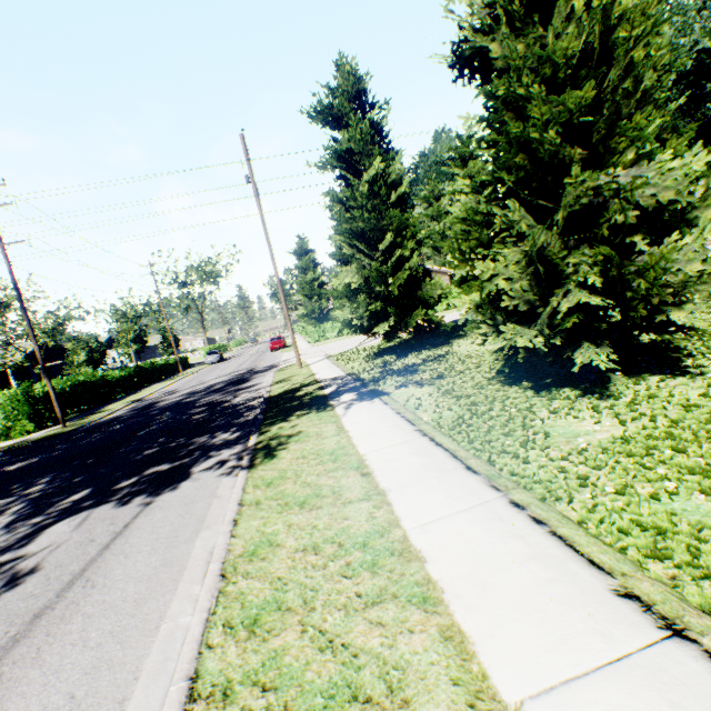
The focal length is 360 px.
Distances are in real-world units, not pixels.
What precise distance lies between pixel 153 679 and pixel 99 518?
4277 mm

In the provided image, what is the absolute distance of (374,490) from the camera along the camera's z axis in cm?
462

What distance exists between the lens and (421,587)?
2916 mm

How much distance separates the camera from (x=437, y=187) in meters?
74.1

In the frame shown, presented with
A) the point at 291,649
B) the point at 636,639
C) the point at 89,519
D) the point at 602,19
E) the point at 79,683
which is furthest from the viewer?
the point at 89,519

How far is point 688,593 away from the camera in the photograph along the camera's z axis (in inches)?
93.4

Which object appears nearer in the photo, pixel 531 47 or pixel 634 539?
pixel 634 539

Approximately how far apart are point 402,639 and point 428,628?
0.20 metres

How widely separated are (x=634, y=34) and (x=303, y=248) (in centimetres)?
3748

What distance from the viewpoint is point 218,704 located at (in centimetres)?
235

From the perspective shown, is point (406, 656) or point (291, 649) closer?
point (406, 656)

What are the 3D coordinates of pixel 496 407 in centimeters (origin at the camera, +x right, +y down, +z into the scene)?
(264, 97, 667)

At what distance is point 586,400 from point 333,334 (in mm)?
33607

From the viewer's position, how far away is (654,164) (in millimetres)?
5273

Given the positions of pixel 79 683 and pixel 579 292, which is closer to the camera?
pixel 79 683

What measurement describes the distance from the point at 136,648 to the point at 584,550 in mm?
3934

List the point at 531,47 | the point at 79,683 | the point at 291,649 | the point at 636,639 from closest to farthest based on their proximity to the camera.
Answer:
1. the point at 636,639
2. the point at 291,649
3. the point at 79,683
4. the point at 531,47

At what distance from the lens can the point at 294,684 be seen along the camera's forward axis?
7.76 feet

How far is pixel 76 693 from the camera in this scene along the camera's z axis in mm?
2814

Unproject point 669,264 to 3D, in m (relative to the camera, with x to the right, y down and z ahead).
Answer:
(4.45, -1.28, 5.04)

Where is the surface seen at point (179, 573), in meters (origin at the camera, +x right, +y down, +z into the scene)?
(-2.00, 2.48, 4.04)

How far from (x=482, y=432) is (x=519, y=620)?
3483mm

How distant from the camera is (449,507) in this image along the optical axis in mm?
3908
